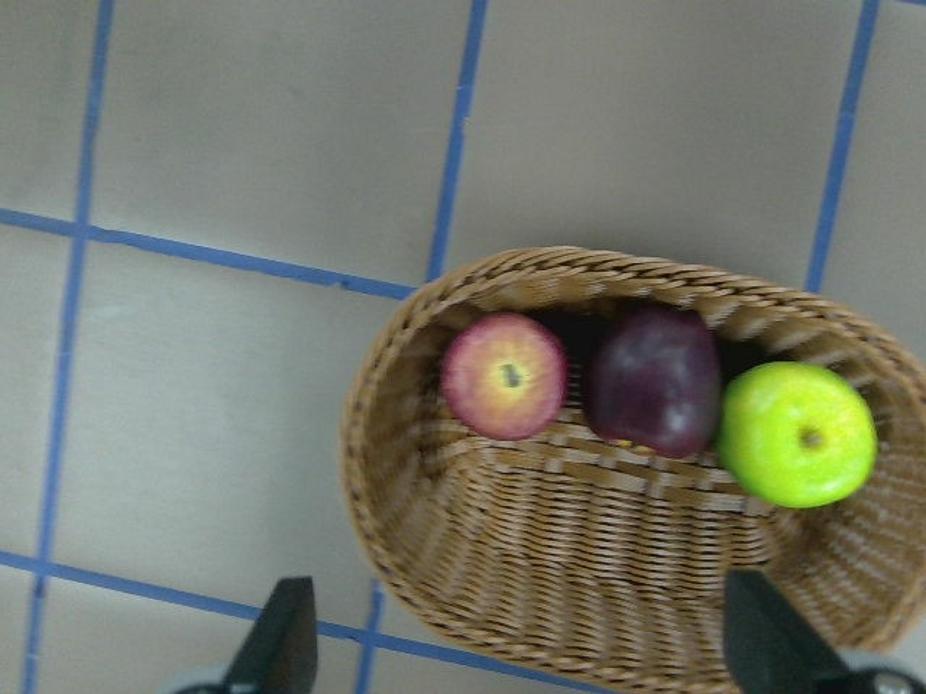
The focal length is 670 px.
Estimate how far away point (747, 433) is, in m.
0.36
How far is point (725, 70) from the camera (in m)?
0.41
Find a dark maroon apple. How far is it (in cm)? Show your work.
Location: (654, 369)
Edge pixels: (642, 444), (669, 307)
Size in pixels = sqrt((669 - 642)**2 + (444 - 307)**2) = 140 px
Real size ~ 7.6 cm
Distance = focal length * real size / size in pixels = 670 * 7.6 / 140 = 36.4 cm
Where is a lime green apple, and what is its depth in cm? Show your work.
Location: (796, 437)
Edge pixels: (788, 507), (809, 364)
Size in pixels = sqrt((809 - 788)**2 + (507 - 364)**2) = 145 px
Real size ~ 7.8 cm
Distance = focal length * real size / size in pixels = 670 * 7.8 / 145 = 36.0 cm
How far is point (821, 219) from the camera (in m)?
0.42
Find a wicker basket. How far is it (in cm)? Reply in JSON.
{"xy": [565, 553], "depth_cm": 43.0}
